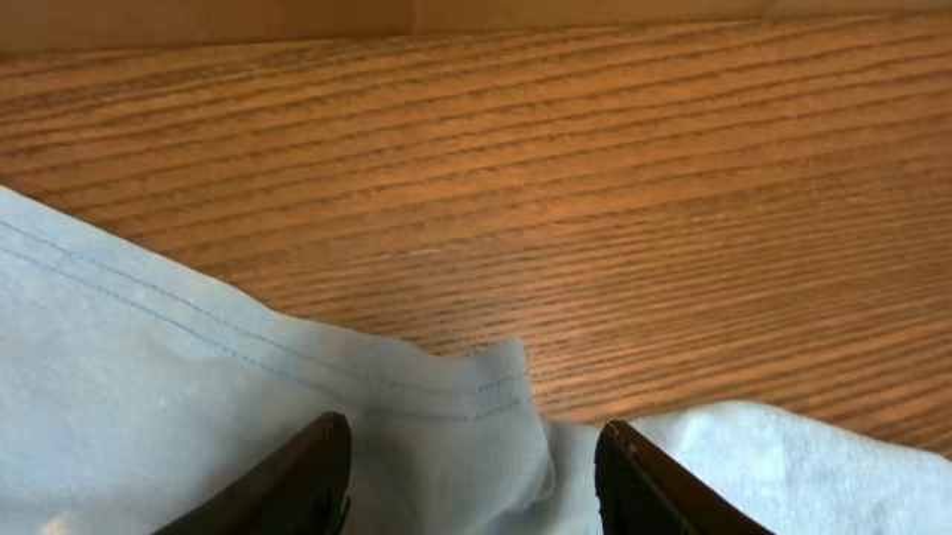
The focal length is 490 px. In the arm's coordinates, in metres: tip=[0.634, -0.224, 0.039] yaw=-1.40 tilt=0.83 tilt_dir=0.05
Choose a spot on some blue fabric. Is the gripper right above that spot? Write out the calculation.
Blue fabric: at (164, 378)
Going straight down, the gripper lands at: (457, 442)
Gap right in the picture ≈ -0.078 m
Gap up in the picture ≈ 0.014 m
Picture right, in the arm's axes = (cos(yaw), sin(yaw)) = (cos(-1.40), sin(-1.40)) = (0.170, -0.985)
Picture up, in the arm's axes = (-sin(yaw), cos(yaw)) = (0.985, 0.170)
Move = gap right × picture right + gap up × picture up = -0.078 × (0.170, -0.985) + 0.014 × (0.985, 0.170) = (0.001, 0.079) m
Target = tip + move = (0.634, -0.224) + (0.001, 0.079) = (0.635, -0.145) m
Distance to move = √(0.001² + 0.079²) = 0.079 m
Lined up (within 0.02 m)? 0.079 ≥ 0.02, so no
